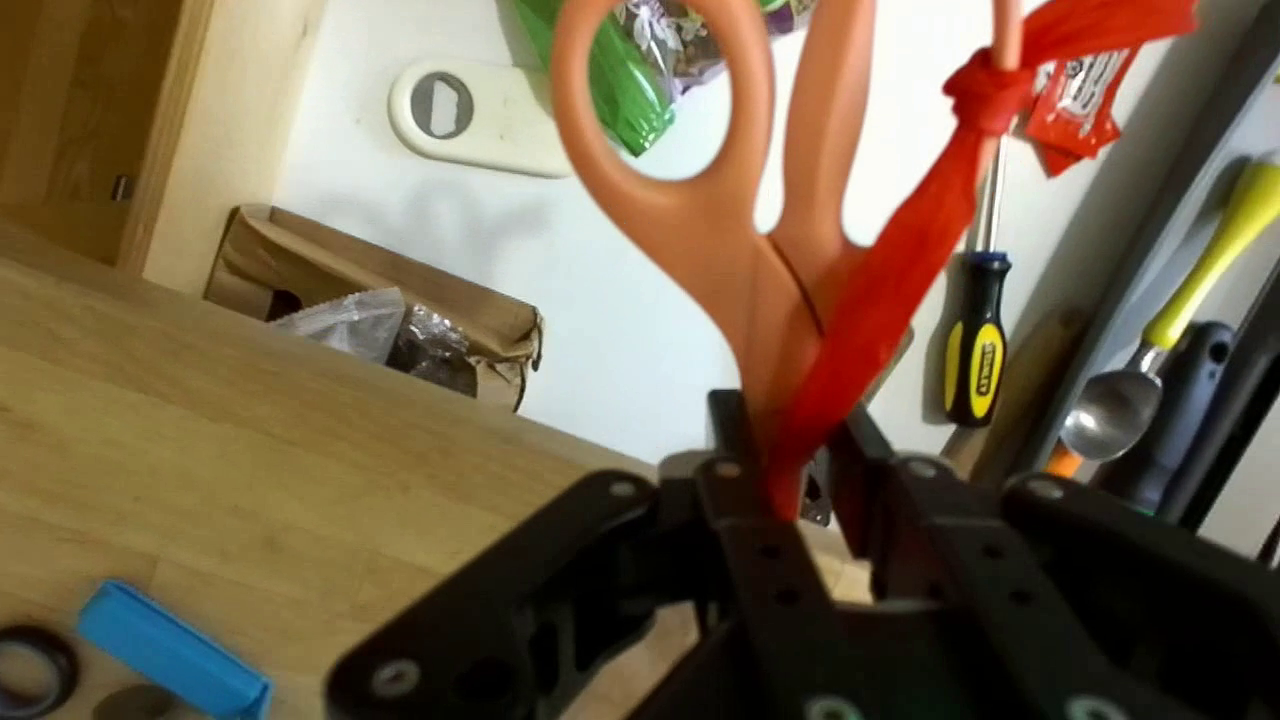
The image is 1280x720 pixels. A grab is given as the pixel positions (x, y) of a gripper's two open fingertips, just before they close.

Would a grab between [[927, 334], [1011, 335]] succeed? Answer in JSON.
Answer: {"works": true}

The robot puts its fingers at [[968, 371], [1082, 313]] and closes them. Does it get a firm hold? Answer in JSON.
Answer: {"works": false, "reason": "finger_hits_object"}

